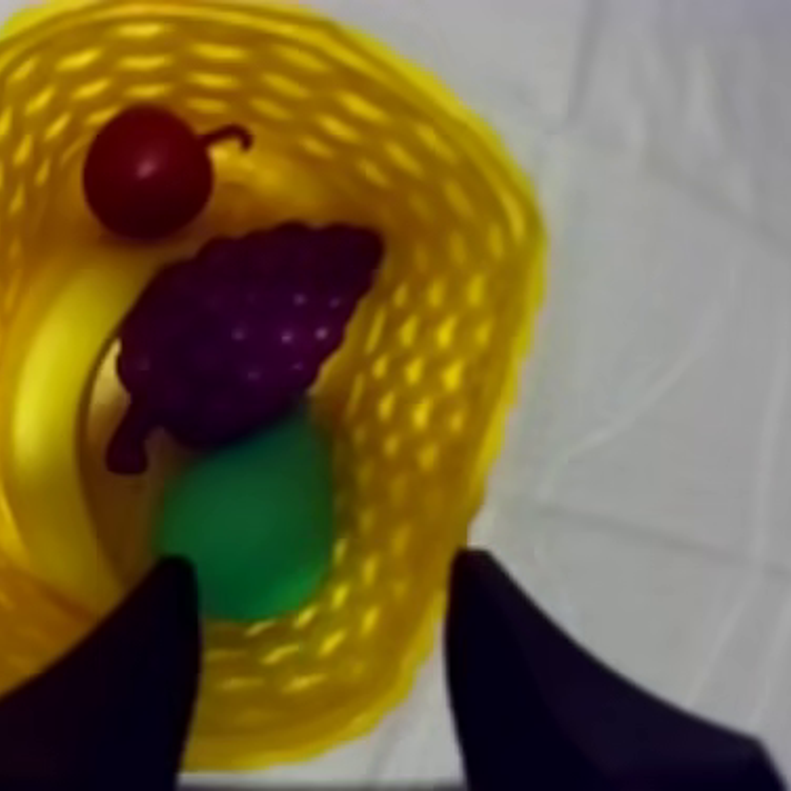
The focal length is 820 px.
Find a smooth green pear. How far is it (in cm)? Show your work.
Location: (247, 516)
Opposite edges: (218, 450), (296, 610)
Apparent span = sqrt((296 - 218)**2 + (610 - 450)**2) = 178 px
True span ~ 6.2 cm
Distance from the camera = focal length * true span / apparent span = 820 * 6.2 / 178 = 28.6 cm
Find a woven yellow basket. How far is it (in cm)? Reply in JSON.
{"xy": [470, 316], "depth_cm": 26.8}
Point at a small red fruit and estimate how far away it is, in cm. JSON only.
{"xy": [144, 175], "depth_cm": 25.5}
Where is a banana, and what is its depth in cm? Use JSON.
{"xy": [53, 400], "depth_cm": 27.5}
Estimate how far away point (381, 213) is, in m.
0.296
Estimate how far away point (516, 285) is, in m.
0.244
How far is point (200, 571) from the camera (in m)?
0.256
